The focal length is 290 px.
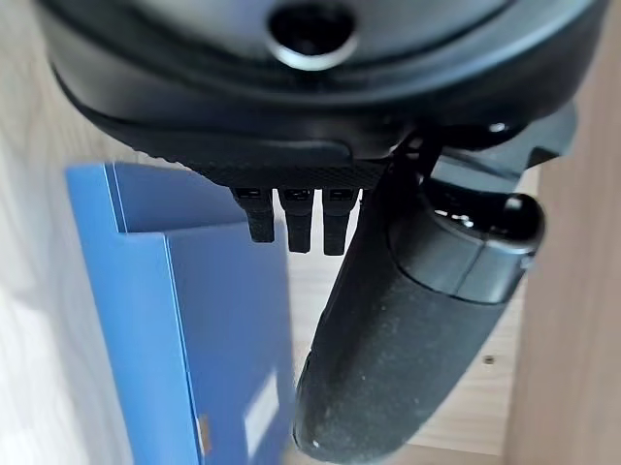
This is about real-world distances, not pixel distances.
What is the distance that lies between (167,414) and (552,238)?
388mm

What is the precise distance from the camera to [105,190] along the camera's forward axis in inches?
7.95

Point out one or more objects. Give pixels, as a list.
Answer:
- blue folder [223,320]

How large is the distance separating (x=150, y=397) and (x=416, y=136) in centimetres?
28.1

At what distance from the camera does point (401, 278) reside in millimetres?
65

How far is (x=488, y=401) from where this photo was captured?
39.6cm

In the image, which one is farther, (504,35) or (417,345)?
(417,345)

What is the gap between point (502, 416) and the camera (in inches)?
15.57

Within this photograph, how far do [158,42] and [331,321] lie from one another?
0.241 feet

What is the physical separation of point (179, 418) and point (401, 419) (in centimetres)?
23.0

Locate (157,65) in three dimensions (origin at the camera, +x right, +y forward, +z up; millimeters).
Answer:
(-25, 45, 27)

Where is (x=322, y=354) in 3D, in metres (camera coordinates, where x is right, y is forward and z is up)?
(0.000, 0.089, -0.033)

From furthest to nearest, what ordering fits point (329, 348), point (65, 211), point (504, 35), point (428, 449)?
point (428, 449)
point (65, 211)
point (329, 348)
point (504, 35)

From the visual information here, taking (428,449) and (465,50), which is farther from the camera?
(428,449)

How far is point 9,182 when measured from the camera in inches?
6.68

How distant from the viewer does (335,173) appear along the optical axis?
81 mm

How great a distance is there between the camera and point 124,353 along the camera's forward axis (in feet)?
0.76

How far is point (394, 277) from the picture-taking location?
0.07 metres
